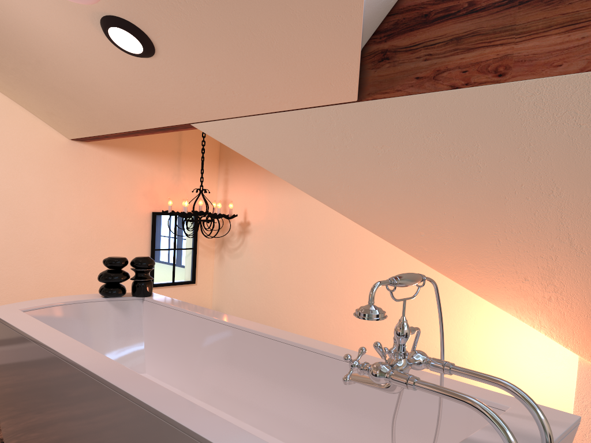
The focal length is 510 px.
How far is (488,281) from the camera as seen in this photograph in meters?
2.11

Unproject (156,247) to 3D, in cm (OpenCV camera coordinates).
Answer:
(-117, 5, 428)

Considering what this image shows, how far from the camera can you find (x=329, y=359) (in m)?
1.78

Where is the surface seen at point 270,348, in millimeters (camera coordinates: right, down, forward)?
(-97, 411, 1978)

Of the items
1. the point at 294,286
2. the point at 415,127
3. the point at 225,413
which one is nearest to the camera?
the point at 415,127

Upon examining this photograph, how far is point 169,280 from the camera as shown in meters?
4.41

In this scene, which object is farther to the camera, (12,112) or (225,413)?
(12,112)

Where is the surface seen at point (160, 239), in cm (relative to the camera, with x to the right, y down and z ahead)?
(-114, -2, 429)

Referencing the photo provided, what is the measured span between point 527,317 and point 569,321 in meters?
0.16

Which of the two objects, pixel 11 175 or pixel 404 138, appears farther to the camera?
pixel 11 175

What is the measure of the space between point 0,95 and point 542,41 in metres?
3.28

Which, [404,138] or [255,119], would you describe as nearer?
[404,138]

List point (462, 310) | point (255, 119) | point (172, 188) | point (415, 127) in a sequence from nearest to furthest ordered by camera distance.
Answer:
1. point (415, 127)
2. point (255, 119)
3. point (462, 310)
4. point (172, 188)

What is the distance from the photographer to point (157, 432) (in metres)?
1.24

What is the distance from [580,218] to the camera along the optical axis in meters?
1.67

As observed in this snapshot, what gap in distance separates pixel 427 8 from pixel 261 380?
1485mm

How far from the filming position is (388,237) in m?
2.30

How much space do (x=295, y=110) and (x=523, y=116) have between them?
919 mm

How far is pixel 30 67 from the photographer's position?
2.80 metres

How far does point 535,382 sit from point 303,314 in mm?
1722

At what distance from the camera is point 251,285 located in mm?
4382

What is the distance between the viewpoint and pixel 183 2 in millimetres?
1794

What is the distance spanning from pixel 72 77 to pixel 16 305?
1240 millimetres
